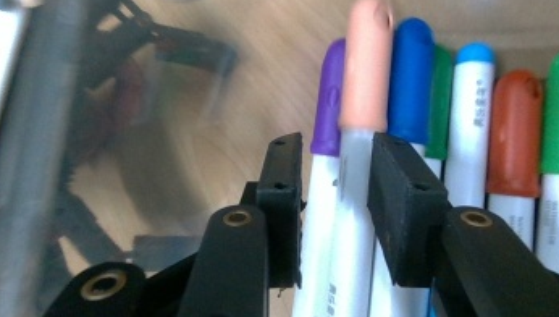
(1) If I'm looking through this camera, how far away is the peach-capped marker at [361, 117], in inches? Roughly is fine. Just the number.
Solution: 5
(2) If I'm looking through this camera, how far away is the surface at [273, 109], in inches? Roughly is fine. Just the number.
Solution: 7
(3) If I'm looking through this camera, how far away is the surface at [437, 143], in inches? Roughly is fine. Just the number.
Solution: 5
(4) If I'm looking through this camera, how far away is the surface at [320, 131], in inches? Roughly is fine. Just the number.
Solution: 5
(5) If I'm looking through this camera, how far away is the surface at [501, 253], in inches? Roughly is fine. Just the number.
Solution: 2
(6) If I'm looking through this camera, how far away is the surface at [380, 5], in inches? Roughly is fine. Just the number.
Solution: 5
